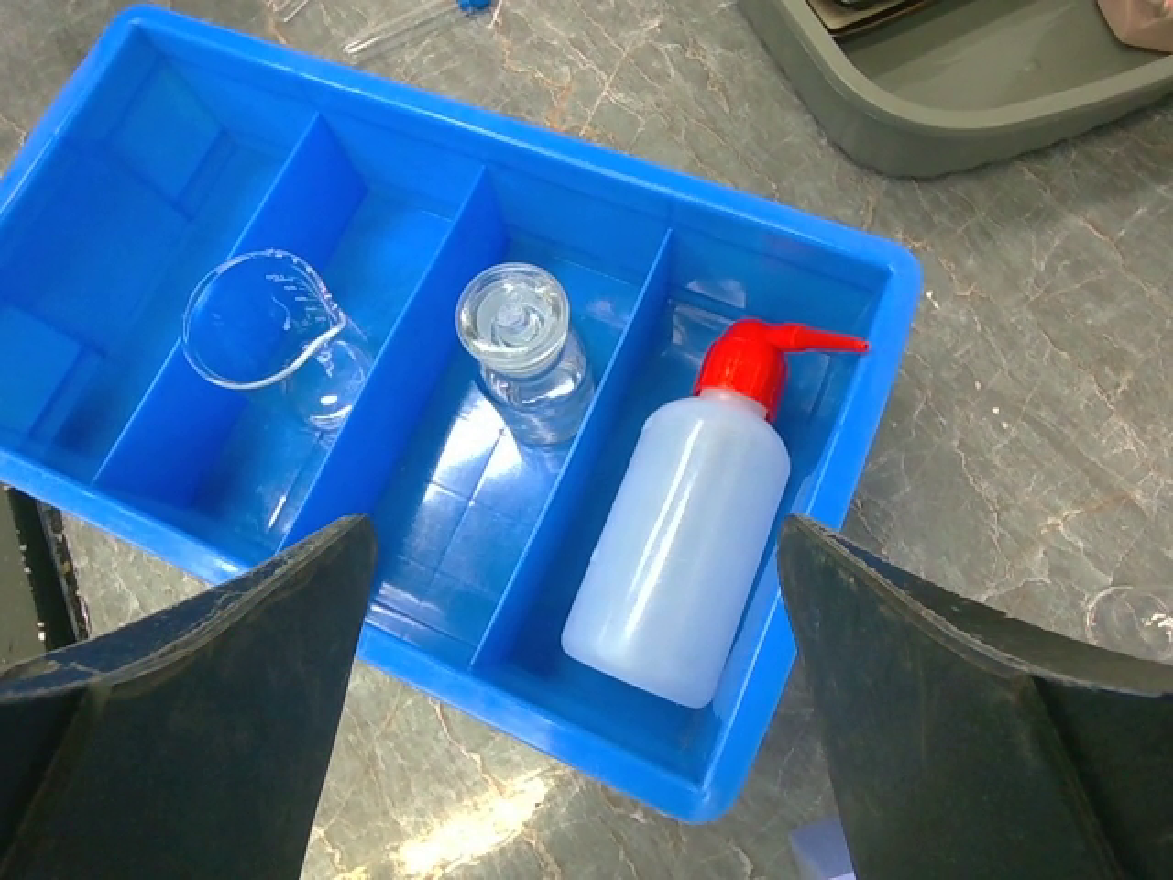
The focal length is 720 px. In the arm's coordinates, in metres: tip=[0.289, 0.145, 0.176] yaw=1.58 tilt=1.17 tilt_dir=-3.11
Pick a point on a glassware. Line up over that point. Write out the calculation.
Glassware: pixel (266, 325)
Spot straight below the gripper: (595, 594)
Gap right in the picture ≈ -0.148 m
Gap up in the picture ≈ 0.123 m
Picture right, in the arm's axes = (cos(yaw), sin(yaw)) = (cos(1.58), sin(1.58)) = (-0.009, 1.000)
Picture up, in the arm's axes = (-sin(yaw), cos(yaw)) = (-1.000, -0.009)
Move = gap right * picture right + gap up * picture up = -0.148 * (-0.009, 1.000) + 0.123 * (-1.000, -0.009) = (-0.122, -0.149) m
New position = tip + move = (0.289, 0.145) + (-0.122, -0.149) = (0.167, -0.004) m
Length of the move = sqrt((-0.122)^2 + (-0.149)^2) = 0.193 m
Lined up to begin with (within 0.02 m)? 0.193 >= 0.02, so no
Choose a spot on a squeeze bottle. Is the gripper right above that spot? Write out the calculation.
Squeeze bottle: pixel (669, 576)
Spot straight below the gripper: (595, 594)
Gap right in the picture ≈ 0.026 m
Gap up in the picture ≈ 0.006 m
Picture right, in the arm's axes = (cos(yaw), sin(yaw)) = (cos(1.58), sin(1.58)) = (-0.009, 1.000)
Picture up, in the arm's axes = (-sin(yaw), cos(yaw)) = (-1.000, -0.009)
Move = gap right * picture right + gap up * picture up = 0.026 * (-0.009, 1.000) + 0.006 * (-1.000, -0.009) = (-0.006, 0.026) m
New position = tip + move = (0.289, 0.145) + (-0.006, 0.026) = (0.283, 0.171) m
Length of the move = sqrt((-0.006)^2 + 0.026^2) = 0.027 m
Lined up (within 0.02 m)? 0.027 >= 0.02, so no
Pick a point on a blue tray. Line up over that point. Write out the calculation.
Blue tray: pixel (197, 145)
Spot straight below the gripper: (595, 594)
Gap right in the picture ≈ -0.196 m
Gap up in the picture ≈ 0.223 m
Picture right, in the arm's axes = (cos(yaw), sin(yaw)) = (cos(1.58), sin(1.58)) = (-0.009, 1.000)
Picture up, in the arm's axes = (-sin(yaw), cos(yaw)) = (-1.000, -0.009)
Move = gap right * picture right + gap up * picture up = -0.196 * (-0.009, 1.000) + 0.223 * (-1.000, -0.009) = (-0.221, -0.198) m
New position = tip + move = (0.289, 0.145) + (-0.221, -0.198) = (0.068, -0.053) m
Length of the move = sqrt((-0.221)^2 + (-0.198)^2) = 0.297 m
Lined up to begin with (within 0.02 m)? 0.297 >= 0.02, so no
